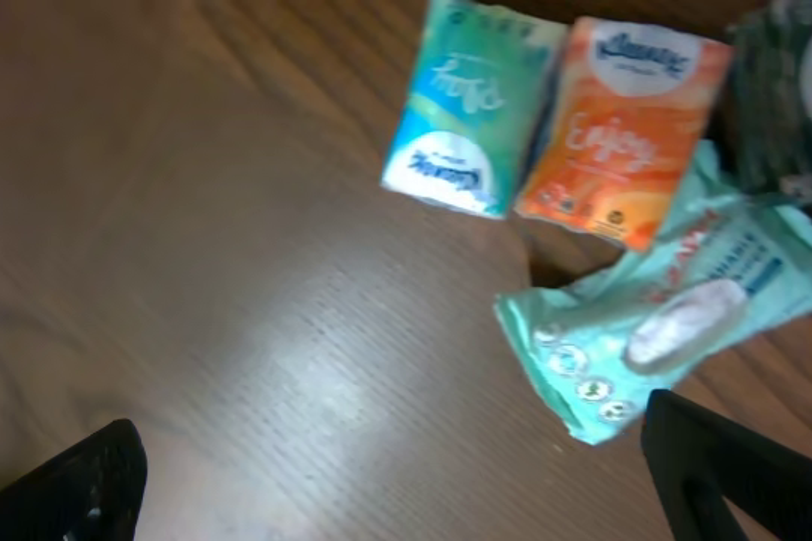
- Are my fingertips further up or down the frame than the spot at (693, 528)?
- In the frame, the fingertips appear further up.
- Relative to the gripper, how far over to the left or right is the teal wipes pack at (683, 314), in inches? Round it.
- For the teal wipes pack at (683, 314): 4 in right.
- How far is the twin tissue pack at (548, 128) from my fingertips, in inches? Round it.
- Roughly 5 in.
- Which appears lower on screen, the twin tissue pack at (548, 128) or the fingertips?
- In the frame, the fingertips appear lower than the twin tissue pack at (548, 128).
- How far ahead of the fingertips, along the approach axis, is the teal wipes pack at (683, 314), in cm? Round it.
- 8 cm along the approach axis.
